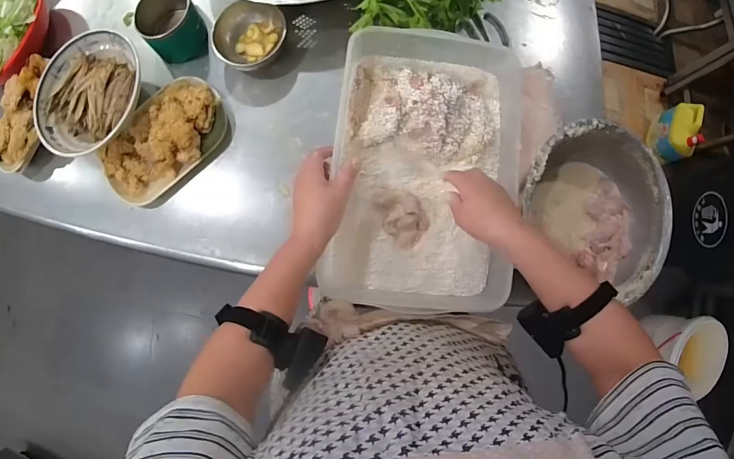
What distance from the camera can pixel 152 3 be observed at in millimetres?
506

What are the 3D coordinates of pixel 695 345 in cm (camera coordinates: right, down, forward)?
(110.7, 44.4, 107.7)

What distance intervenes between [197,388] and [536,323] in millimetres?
363

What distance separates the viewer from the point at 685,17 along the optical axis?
151.1 cm

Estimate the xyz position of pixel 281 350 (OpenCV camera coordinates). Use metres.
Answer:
(-0.088, 0.129, 0.427)

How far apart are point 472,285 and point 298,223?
0.874ft

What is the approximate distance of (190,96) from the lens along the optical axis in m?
0.57

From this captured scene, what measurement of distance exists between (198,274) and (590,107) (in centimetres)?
124.0

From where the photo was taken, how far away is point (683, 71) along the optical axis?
1295mm

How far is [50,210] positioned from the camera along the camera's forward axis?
0.62 meters

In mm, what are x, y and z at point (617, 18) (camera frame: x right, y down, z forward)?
(1123, -887, 1451)

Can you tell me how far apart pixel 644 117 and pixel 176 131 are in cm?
174.9

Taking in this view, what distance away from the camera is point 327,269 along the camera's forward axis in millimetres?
585

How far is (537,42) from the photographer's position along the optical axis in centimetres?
64.5

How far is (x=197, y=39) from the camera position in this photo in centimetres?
60.1

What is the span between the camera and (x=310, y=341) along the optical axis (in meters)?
0.43

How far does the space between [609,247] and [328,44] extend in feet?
1.87

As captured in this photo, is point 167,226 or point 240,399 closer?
point 240,399

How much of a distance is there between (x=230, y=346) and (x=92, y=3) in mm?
714
